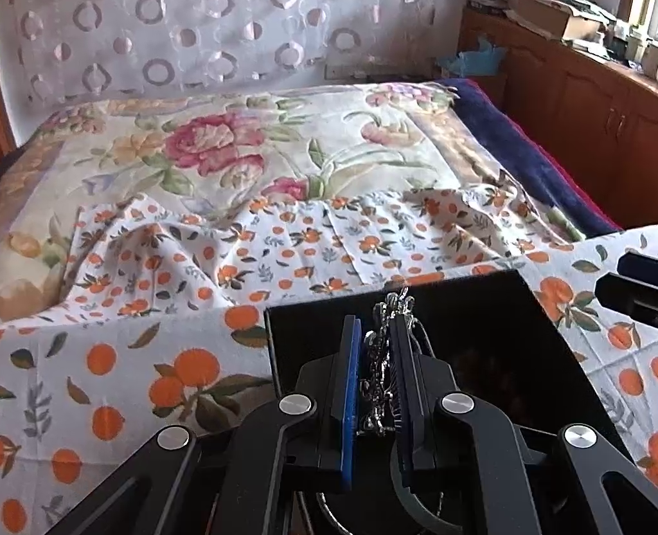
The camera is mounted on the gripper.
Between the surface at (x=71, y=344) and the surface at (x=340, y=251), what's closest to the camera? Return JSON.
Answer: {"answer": "surface at (x=71, y=344)"}
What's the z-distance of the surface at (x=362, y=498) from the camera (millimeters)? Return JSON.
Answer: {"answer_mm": 151}
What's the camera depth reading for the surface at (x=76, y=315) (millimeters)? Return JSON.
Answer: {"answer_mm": 465}
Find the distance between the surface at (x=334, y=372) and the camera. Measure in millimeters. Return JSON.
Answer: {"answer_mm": 92}
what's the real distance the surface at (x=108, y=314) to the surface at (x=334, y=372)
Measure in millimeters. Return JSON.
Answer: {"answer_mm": 511}
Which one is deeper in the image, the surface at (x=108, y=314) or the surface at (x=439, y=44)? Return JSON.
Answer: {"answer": "surface at (x=439, y=44)"}
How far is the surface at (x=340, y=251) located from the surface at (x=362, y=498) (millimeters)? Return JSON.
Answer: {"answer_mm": 526}
